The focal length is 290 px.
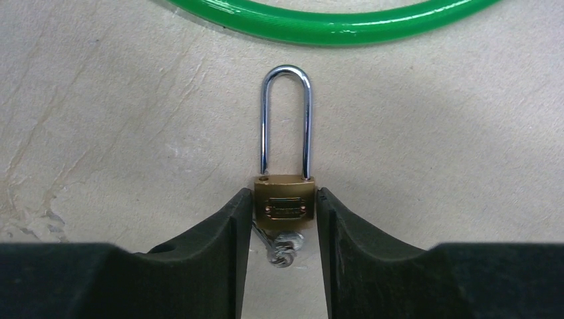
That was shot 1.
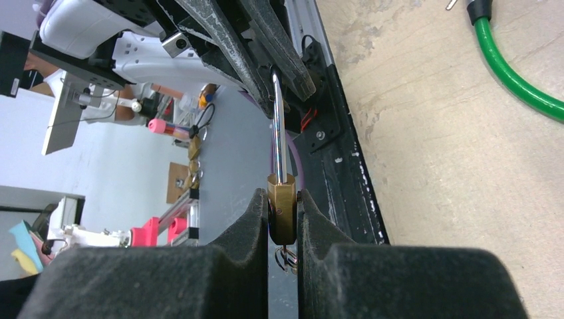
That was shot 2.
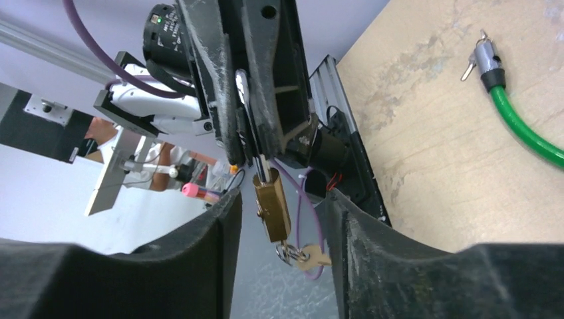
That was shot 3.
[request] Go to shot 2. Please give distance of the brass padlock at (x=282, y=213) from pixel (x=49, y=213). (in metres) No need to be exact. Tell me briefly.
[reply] About 2.87 m, straight-line.
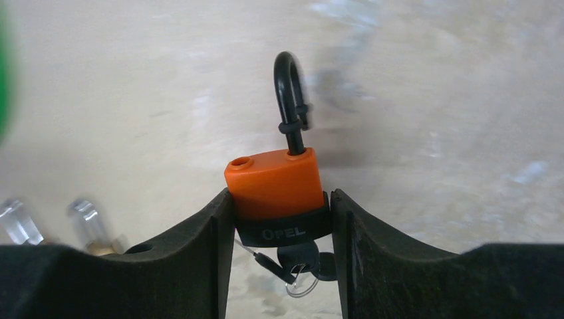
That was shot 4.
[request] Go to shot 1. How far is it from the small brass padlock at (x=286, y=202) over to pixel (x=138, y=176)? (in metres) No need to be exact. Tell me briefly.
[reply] About 0.08 m apart.
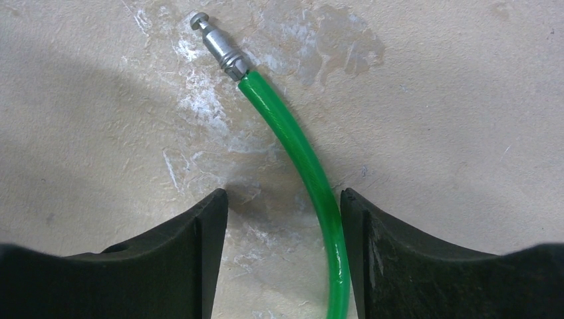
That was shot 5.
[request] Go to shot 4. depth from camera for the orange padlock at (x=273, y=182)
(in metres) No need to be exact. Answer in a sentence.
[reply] The orange padlock at (x=273, y=182) sits about 0.13 m away.
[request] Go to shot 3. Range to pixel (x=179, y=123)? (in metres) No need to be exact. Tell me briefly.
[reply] 0.44 m or so.
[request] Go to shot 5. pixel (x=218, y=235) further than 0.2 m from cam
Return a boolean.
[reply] False
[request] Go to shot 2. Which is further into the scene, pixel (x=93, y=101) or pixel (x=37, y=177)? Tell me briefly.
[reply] pixel (x=37, y=177)
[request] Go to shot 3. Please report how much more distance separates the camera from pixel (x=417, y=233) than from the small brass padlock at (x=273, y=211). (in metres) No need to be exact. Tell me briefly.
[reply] Looks like 0.21 m.
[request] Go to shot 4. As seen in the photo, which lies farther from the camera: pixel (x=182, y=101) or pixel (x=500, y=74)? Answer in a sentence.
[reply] Pixel (x=182, y=101) is the more distant one.
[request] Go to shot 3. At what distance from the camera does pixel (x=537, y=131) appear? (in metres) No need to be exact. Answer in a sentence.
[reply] Its depth is about 0.26 m.
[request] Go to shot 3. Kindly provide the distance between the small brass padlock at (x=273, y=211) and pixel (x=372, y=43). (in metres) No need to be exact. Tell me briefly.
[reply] Roughly 0.52 m in a straight line.
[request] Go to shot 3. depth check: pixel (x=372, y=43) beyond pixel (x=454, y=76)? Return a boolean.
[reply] True
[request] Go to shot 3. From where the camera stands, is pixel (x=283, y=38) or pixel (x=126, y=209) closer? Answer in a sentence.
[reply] It looks like pixel (x=283, y=38) is nearer.
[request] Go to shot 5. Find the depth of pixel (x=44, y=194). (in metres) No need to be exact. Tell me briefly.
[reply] Roughly 0.15 m from the viewpoint.
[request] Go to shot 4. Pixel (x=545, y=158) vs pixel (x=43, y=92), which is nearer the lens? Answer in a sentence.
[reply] Pixel (x=545, y=158) is nearer the lens.
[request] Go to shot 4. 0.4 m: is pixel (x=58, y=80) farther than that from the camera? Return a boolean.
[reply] False
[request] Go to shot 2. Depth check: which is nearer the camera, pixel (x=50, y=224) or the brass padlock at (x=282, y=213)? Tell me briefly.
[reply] The brass padlock at (x=282, y=213), I think.
